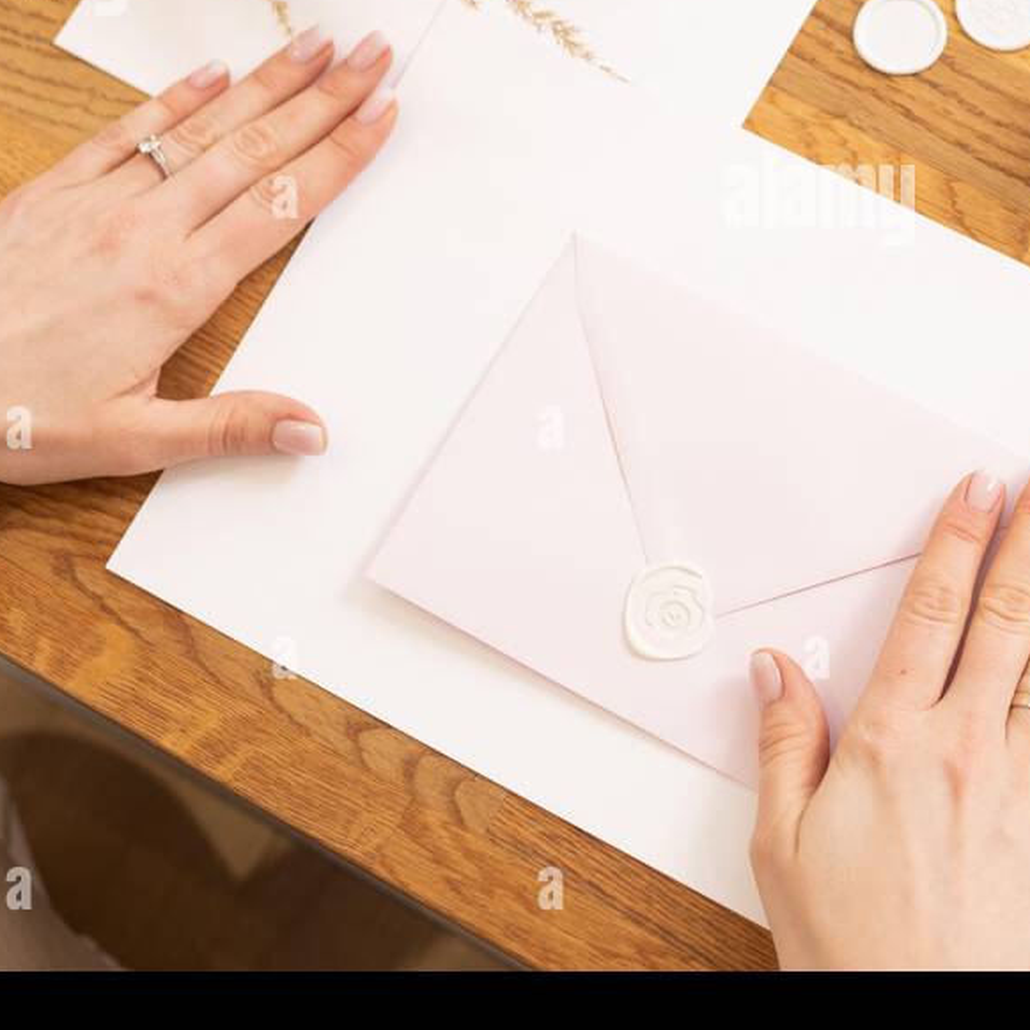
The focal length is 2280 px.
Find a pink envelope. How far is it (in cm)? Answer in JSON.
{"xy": [674, 507], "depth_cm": 69.4}
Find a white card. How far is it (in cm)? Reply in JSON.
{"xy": [740, 252], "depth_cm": 71.3}
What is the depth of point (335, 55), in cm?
73.7
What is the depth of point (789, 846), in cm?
65.1
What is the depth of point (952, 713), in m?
0.663
